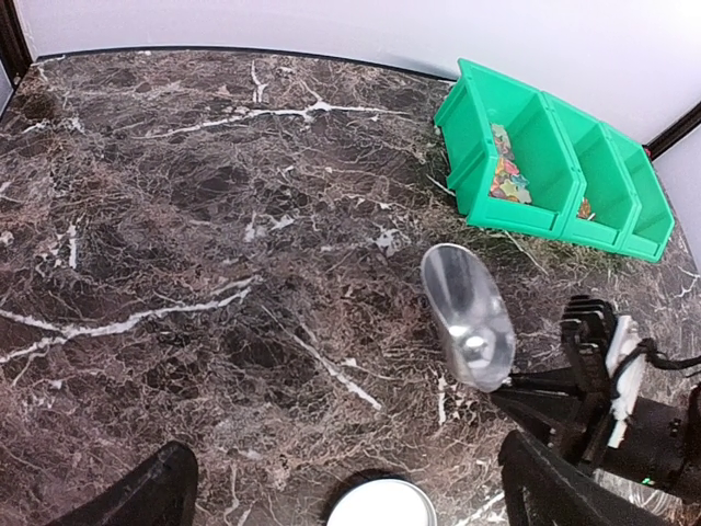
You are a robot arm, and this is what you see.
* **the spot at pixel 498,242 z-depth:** 36 cm
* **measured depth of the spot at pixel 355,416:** 26 cm
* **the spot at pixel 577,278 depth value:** 38 cm
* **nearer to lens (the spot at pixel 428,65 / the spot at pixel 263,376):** the spot at pixel 263,376
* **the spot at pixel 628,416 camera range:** 18 cm
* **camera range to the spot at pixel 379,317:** 30 cm
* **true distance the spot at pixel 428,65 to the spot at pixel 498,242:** 27 cm
